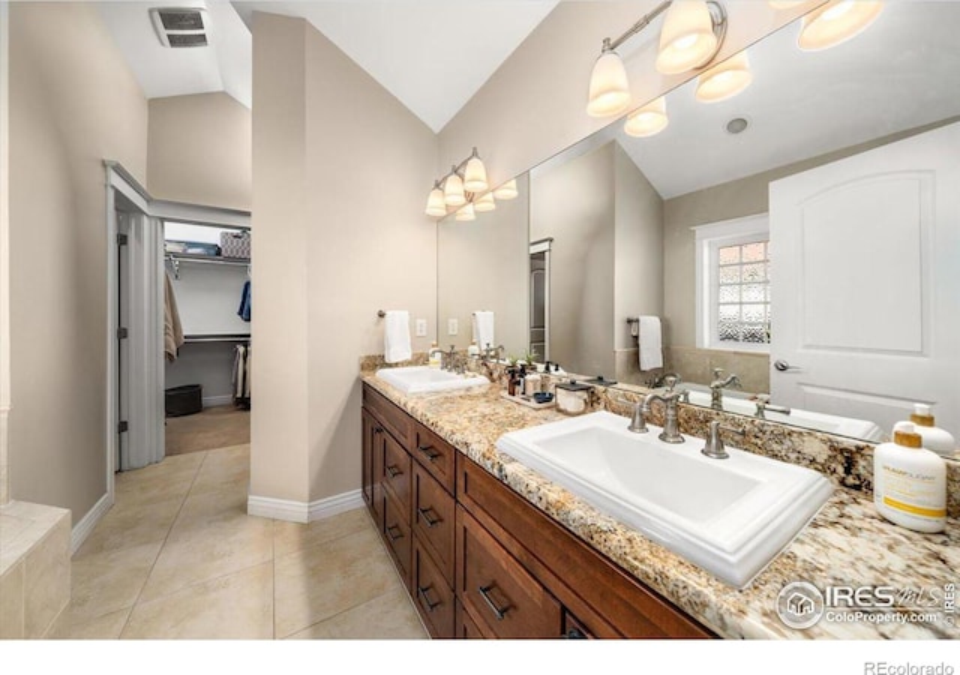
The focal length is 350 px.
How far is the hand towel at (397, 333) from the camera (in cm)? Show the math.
Endpoints: (397, 309), (398, 363)
True size ≈ 33.3 cm
Size in pixels = √((398 − 397)² + (363 − 309)²) = 54 px
Depth = focal length × true size ÷ size in pixels = 350 × 33.3 ÷ 54 = 215.8 cm
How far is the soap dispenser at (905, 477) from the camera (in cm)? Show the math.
Endpoints: (910, 422), (910, 530)
True size ≈ 18.3 cm
Size in pixels = 530 − 422 = 108 px
Depth = focal length × true size ÷ size in pixels = 350 × 18.3 ÷ 108 = 59.3 cm
